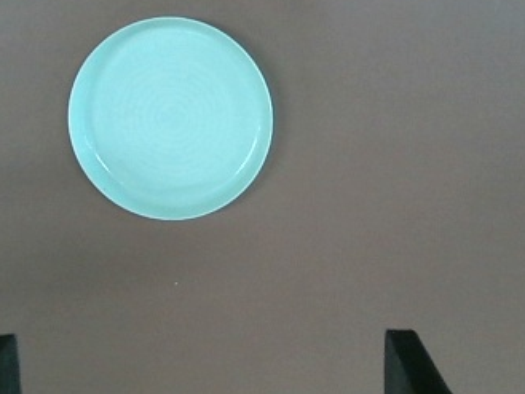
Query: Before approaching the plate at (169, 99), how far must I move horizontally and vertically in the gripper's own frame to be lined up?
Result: 0.059 m to the left, 0.037 m up.
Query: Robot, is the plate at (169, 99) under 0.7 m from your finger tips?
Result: Yes.
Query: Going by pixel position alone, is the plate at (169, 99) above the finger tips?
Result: Yes.
